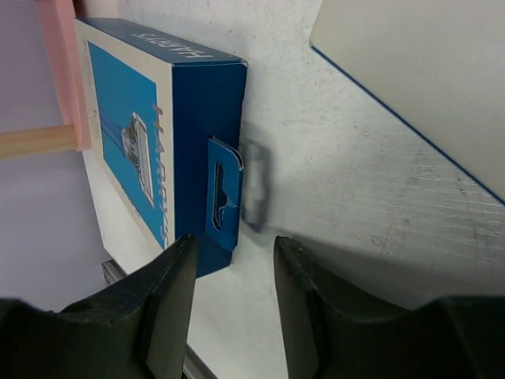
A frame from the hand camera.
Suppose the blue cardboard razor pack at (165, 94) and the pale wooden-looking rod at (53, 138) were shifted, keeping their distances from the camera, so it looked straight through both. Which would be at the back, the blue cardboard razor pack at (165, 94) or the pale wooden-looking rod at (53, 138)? the pale wooden-looking rod
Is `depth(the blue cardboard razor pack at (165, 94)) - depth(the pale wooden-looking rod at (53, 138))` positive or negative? negative
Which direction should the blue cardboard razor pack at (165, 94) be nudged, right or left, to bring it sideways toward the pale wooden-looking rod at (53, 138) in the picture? left
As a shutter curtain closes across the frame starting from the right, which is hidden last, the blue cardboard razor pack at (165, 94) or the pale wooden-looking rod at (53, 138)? the pale wooden-looking rod
